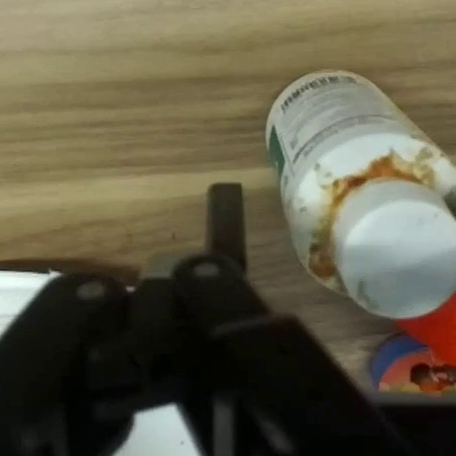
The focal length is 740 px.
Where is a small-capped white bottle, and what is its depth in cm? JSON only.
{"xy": [373, 182], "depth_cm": 16.1}
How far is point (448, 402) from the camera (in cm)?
9.6
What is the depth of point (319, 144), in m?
0.174
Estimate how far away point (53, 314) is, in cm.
11.0
